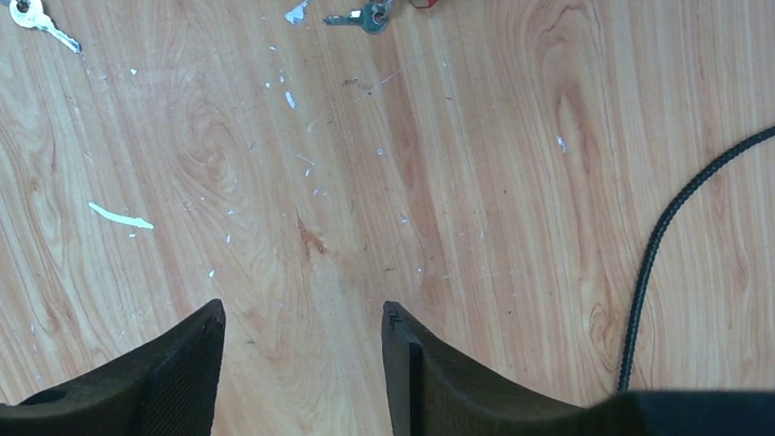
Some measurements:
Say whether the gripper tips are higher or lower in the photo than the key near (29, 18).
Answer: lower
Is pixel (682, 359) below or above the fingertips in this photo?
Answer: below
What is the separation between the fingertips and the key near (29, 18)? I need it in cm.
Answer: 20.0 cm
